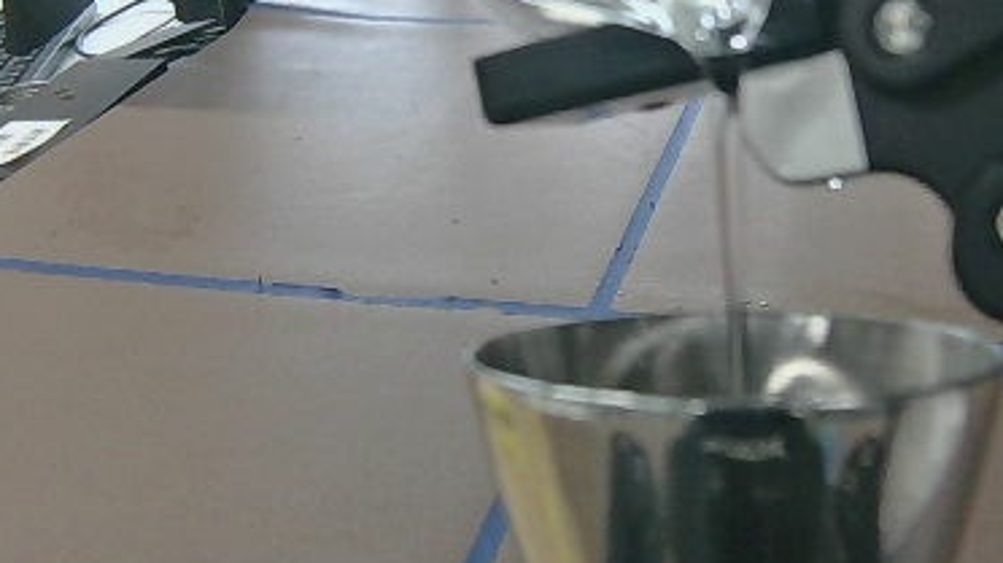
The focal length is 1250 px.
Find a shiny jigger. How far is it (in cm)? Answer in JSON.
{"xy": [740, 529], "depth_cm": 13.1}
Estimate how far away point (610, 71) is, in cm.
13.8
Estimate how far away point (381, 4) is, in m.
1.054
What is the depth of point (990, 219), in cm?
11.7
